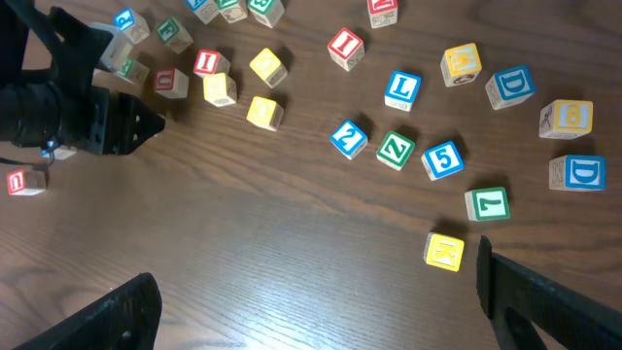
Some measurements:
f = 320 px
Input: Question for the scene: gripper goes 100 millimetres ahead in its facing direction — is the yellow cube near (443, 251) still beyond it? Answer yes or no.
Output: Yes.
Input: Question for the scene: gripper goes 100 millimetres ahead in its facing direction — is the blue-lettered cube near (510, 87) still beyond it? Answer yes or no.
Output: Yes.
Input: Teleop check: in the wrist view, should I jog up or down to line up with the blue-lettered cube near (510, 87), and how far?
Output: 20 millimetres up.
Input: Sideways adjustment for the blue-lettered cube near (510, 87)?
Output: 197 millimetres to the right.
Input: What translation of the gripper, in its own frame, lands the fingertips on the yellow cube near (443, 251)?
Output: 130 millimetres to the right / 123 millimetres down / 174 millimetres forward.
